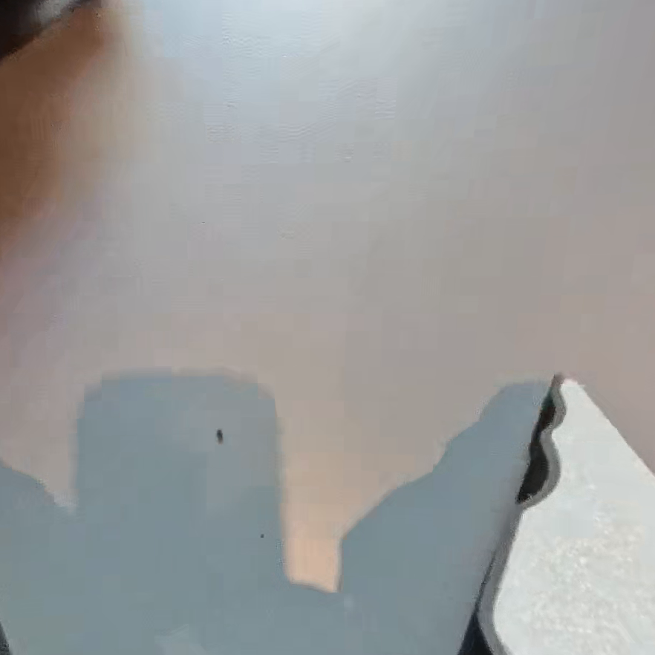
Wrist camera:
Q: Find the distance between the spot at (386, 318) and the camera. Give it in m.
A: About 0.15 meters.
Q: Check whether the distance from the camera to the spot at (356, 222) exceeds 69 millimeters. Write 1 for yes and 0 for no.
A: 1
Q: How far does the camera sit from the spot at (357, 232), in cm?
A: It's 16 centimeters away.
